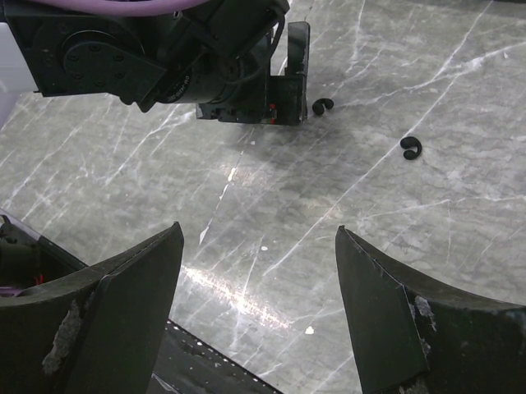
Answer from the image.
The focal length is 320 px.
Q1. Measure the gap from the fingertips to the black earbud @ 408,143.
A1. about 28.7 centimeters

